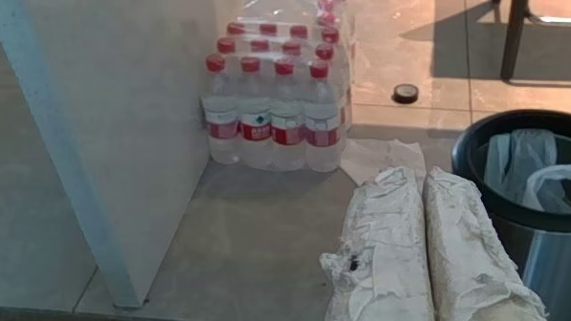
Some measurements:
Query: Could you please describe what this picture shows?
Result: The picture shows a pack of clear bottles with red caps on a tiled floor beside a pale panel, with a bin lined with a plastic bag on the right and two white-wrapped gripper fingers in the foreground.
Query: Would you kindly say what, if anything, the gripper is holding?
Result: The gripper does not appear to be holding anything.
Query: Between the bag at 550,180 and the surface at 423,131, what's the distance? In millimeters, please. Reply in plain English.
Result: Between the bag at 550,180 and the surface at 423,131, the distance is 657mm.
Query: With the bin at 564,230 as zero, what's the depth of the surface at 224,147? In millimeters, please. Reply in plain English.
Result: Depth-wise, the surface at 224,147 exceeds the bin at 564,230 by 656mm.
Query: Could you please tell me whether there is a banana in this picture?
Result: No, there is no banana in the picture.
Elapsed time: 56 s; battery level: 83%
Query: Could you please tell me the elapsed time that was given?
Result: The elapsed time given is 56 s.
